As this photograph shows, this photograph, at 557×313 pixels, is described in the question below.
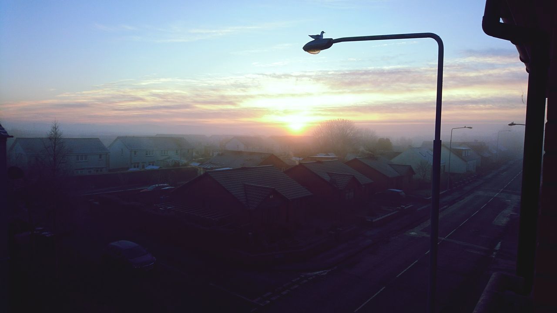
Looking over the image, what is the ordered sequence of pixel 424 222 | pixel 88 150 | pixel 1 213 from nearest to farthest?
pixel 1 213 < pixel 424 222 < pixel 88 150

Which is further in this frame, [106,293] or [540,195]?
[106,293]

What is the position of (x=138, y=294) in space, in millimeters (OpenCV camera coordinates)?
(-6902, 6837, 15695)

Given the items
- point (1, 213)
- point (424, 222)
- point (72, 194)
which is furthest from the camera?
point (424, 222)

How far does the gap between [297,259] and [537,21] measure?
1893cm

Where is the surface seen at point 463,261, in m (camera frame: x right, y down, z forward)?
(12.13, 6.91, 20.84)

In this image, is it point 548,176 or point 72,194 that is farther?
point 72,194

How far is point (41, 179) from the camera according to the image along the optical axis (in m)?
21.2

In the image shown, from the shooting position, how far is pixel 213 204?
1024 inches

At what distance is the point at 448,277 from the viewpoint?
60.7ft

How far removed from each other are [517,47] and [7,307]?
643 inches

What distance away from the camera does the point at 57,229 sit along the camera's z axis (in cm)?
2302

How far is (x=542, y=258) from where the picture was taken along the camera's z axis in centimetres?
240

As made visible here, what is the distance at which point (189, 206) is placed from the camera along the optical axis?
2711cm

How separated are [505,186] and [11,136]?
6326 cm

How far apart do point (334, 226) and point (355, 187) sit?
32.1 ft

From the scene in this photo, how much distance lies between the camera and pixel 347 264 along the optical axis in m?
20.1

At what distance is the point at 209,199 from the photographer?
86.2 feet

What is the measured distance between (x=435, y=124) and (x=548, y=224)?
503 centimetres

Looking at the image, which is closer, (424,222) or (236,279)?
(236,279)

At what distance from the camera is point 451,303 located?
15594 millimetres

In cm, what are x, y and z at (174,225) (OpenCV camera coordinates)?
(-752, 501, 2297)

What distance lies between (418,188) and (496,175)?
96.4 feet
